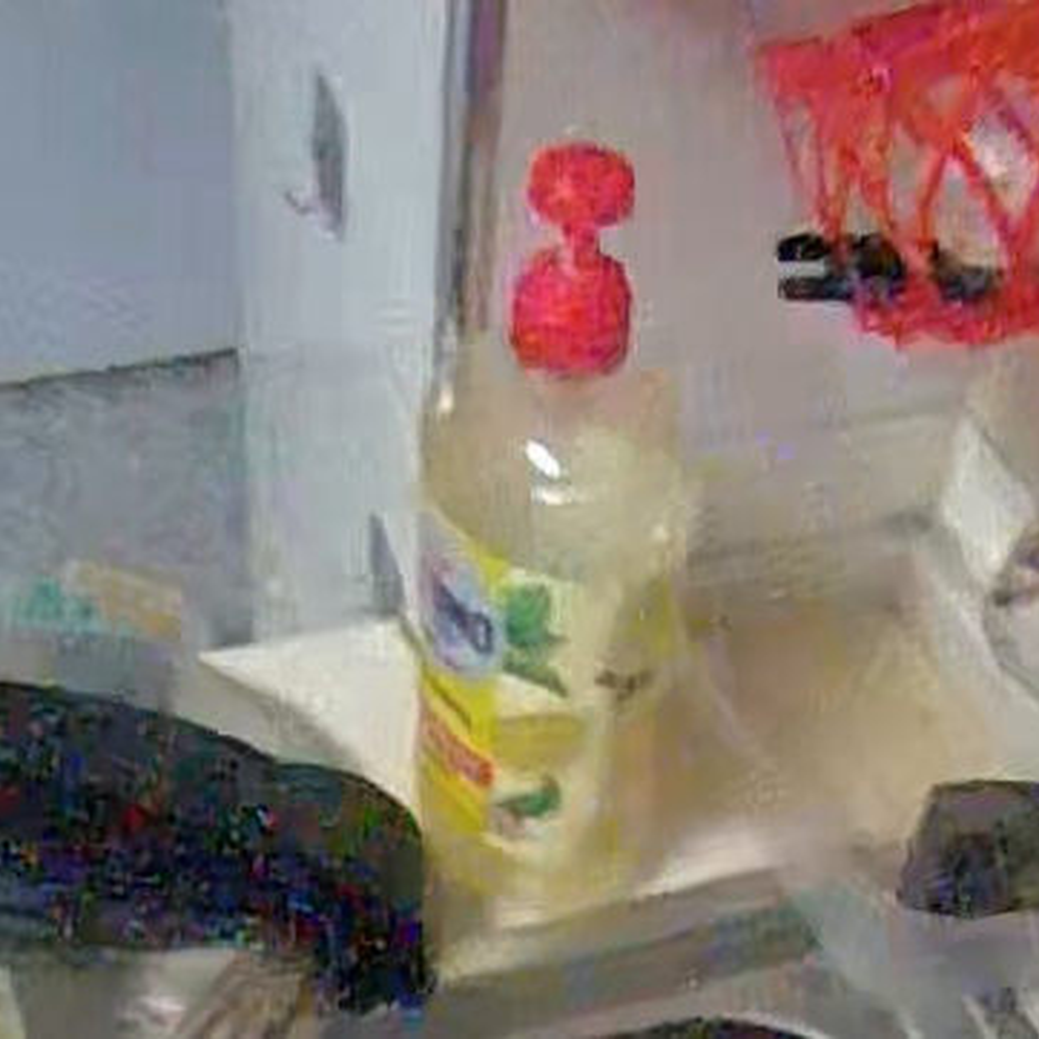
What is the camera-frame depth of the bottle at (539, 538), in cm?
52.8
